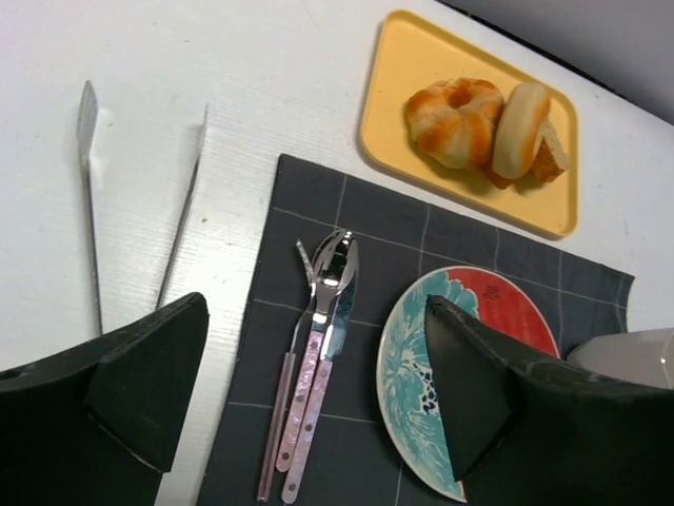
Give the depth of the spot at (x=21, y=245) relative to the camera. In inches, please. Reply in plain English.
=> About 12.3 in.
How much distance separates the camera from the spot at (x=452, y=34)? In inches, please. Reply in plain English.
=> 20.5 in or so.
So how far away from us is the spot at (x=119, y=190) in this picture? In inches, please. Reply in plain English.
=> It's 13.6 in away.
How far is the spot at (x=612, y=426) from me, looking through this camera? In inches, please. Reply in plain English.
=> Its depth is about 2.0 in.
